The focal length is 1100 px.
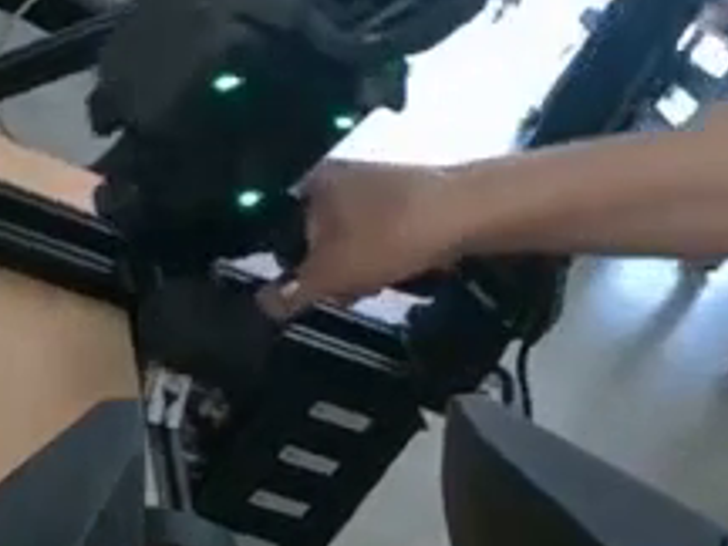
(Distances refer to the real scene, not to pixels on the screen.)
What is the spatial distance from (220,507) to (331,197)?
0.33 metres

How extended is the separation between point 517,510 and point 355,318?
2.335 ft

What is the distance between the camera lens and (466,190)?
53.1 cm

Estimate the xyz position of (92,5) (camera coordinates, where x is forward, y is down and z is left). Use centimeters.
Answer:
(96.5, -24.3, 24.7)

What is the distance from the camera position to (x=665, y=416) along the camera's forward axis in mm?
3333

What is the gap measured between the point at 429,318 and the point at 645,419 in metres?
2.56

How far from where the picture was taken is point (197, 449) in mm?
750

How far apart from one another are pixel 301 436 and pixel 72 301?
0.657 ft

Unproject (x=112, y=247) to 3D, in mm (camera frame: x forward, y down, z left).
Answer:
(693, -16, 164)

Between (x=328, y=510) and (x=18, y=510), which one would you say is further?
(x=328, y=510)

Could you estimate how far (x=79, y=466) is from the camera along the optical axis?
0.279 ft

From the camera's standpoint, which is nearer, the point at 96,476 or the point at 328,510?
the point at 96,476

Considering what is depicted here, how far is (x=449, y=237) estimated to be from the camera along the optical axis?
53.2cm

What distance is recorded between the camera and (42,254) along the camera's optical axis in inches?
25.55

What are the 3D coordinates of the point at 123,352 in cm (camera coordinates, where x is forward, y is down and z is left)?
(63.9, 4.7, 14.5)

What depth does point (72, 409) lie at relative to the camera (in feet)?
1.85

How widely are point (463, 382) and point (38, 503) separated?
72.4 centimetres

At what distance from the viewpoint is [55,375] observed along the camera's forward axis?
582 millimetres

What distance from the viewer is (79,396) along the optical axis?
58.0 centimetres

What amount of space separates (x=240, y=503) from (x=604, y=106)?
0.37 metres
